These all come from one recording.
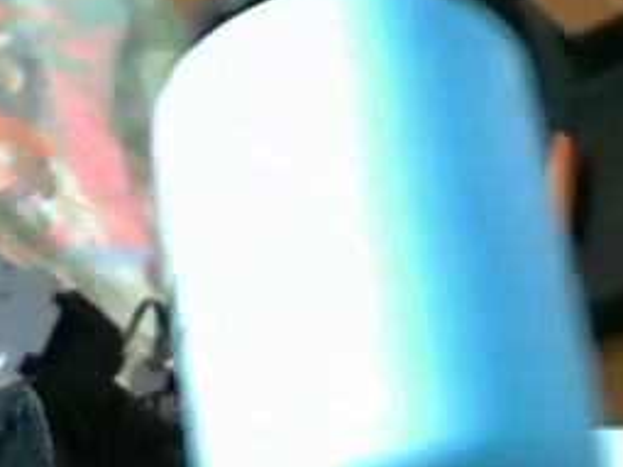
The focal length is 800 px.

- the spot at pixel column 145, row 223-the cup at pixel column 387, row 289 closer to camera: the cup at pixel column 387, row 289
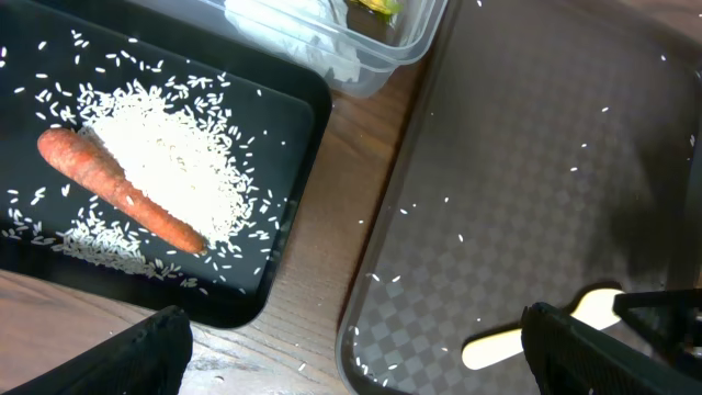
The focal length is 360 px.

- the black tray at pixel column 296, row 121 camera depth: 28.7 cm
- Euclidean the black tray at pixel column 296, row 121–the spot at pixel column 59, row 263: 19.6 cm
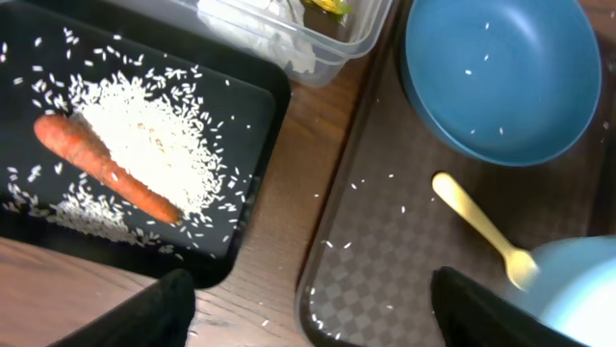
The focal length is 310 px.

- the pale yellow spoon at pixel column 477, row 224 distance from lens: 30.9 cm
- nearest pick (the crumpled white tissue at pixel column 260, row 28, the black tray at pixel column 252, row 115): the crumpled white tissue
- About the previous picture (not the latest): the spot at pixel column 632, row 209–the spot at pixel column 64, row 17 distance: 50.4 cm
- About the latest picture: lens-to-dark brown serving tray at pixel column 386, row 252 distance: 29.6 cm
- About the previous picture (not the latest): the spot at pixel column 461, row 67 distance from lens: 31.4 cm
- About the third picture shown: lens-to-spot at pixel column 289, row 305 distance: 28.0 cm
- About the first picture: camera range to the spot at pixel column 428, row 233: 11.3 cm
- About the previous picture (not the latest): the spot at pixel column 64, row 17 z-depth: 26.4 cm
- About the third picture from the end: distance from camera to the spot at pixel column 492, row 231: 11.7 cm
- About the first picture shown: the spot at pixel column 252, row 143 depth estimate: 12.6 cm
